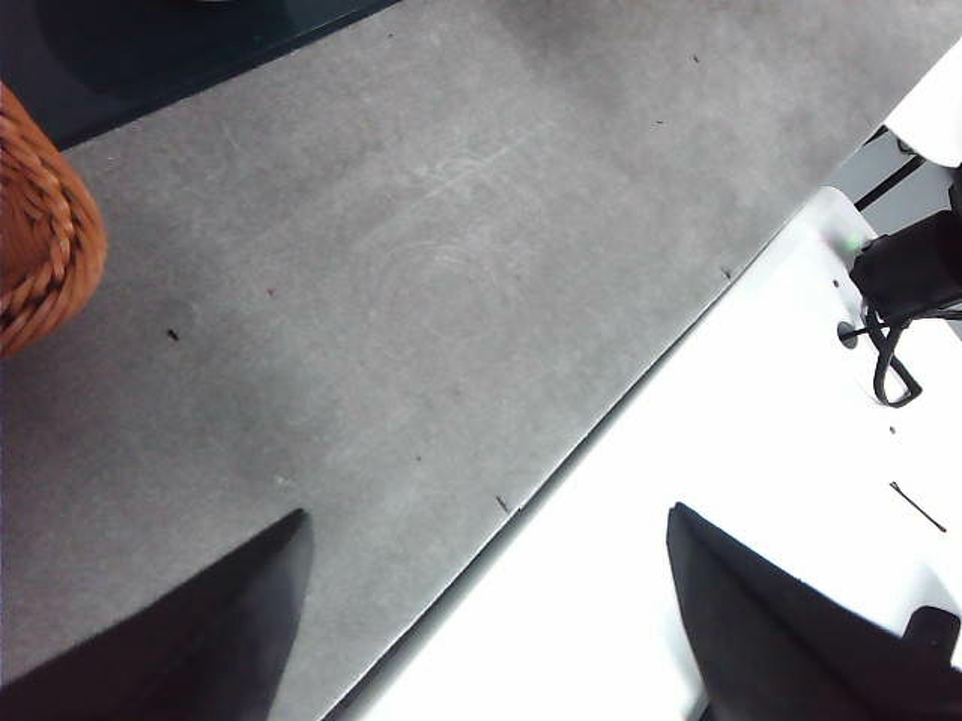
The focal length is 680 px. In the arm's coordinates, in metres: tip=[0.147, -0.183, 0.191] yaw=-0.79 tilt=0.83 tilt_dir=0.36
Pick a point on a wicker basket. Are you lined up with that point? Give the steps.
Wicker basket: pixel (51, 232)
Where the gripper would land, going straight down: (317, 586)
Error right in the picture ≈ -0.102 m
Error up in the picture ≈ 0.096 m
Picture right, in the arm's axes = (cos(yaw), sin(yaw)) = (cos(-0.79), sin(-0.79)) = (0.704, -0.710)
Picture up, in the arm's axes = (-sin(yaw), cos(yaw)) = (0.710, 0.704)
Move = error right × picture right + error up × picture up = -0.102 × (0.704, -0.710) + 0.096 × (0.710, 0.704) = (-0.004, 0.140) m
New position = tip + move = (0.147, -0.183) + (-0.004, 0.140) = (0.143, -0.043) m
Length of the move = √((-0.004)² + 0.140²) = 0.140 m
Lined up (within 0.02 m)? 0.140 ≥ 0.02, so no
